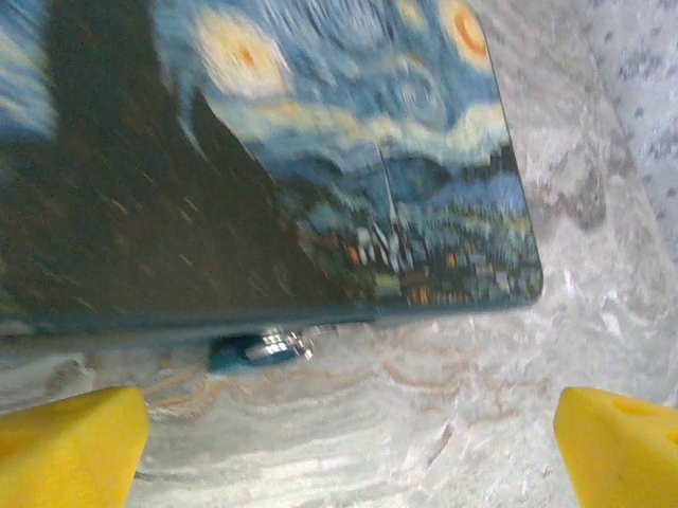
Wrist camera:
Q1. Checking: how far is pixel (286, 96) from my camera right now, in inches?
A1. 4

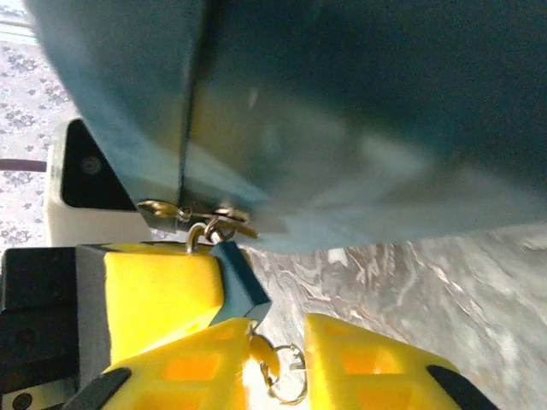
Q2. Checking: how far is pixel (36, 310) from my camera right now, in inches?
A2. 5

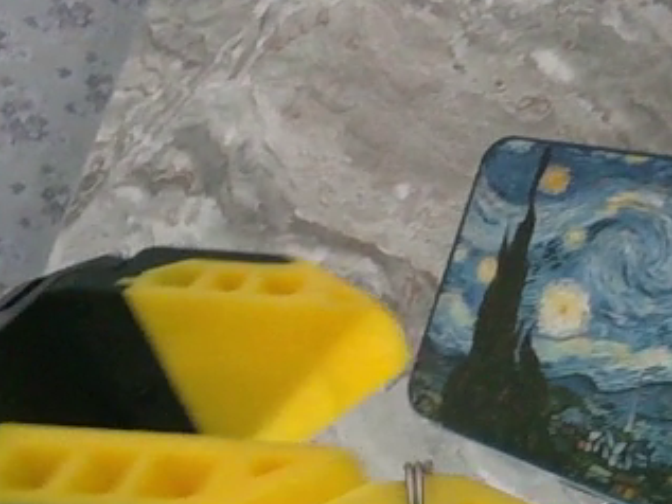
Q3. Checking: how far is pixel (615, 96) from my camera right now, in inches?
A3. 16

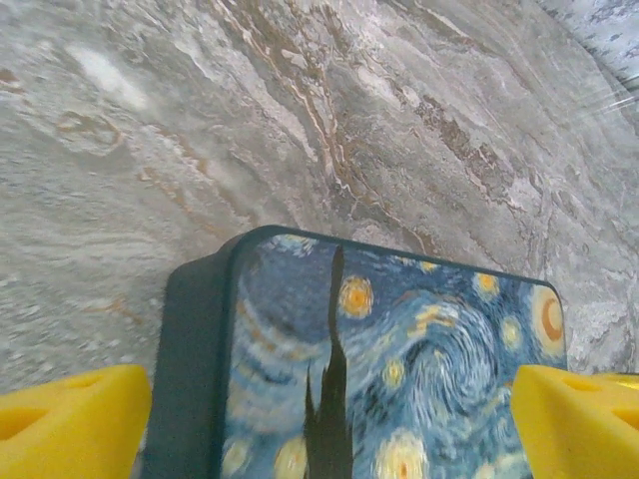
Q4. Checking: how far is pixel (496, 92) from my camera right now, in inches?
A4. 14

